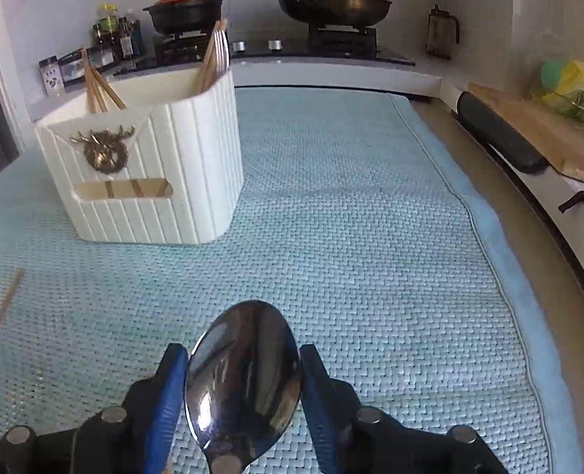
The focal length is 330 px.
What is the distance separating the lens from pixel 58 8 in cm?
65.8

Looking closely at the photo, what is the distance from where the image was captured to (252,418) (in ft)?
0.300

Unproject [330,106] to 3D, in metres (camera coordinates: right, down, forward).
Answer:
(0.074, -0.230, 0.551)

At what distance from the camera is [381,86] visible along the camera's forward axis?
62.5cm

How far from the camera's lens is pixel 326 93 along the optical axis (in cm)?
60.7

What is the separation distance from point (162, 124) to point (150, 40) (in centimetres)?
116.7

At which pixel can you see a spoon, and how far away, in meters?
(243, 376), 0.098 meters

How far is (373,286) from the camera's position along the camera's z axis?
24.0 centimetres

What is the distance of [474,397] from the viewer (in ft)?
0.549

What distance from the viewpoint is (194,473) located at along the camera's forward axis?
5.26 inches

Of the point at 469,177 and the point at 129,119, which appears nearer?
the point at 129,119

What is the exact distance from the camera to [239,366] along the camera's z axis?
0.102 m

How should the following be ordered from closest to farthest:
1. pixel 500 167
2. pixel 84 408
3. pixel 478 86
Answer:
pixel 84 408
pixel 500 167
pixel 478 86

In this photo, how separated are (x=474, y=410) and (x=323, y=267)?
0.500ft

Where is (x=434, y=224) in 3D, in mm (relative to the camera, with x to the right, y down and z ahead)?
(138, -14, 299)

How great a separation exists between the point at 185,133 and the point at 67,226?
201mm

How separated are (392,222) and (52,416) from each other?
0.311m

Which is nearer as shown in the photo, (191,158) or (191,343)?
(191,343)
